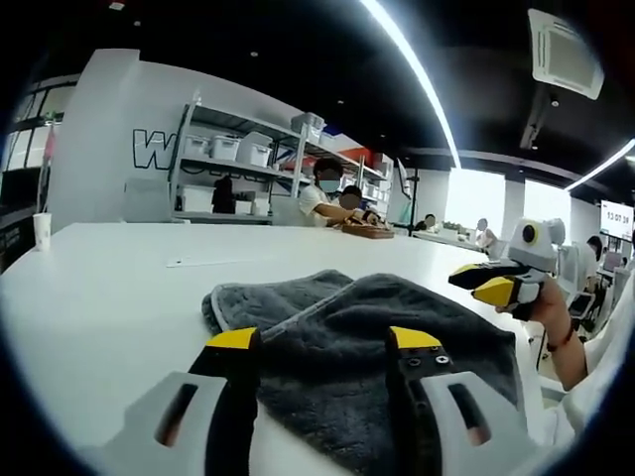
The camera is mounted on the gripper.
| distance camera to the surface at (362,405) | 0.1 metres |
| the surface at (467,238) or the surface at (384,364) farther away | the surface at (467,238) |
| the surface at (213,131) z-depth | 2.2 metres |
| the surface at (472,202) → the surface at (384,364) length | 6.1 metres |
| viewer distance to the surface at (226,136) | 1.8 metres |
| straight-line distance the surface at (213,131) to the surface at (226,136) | 0.6 metres |
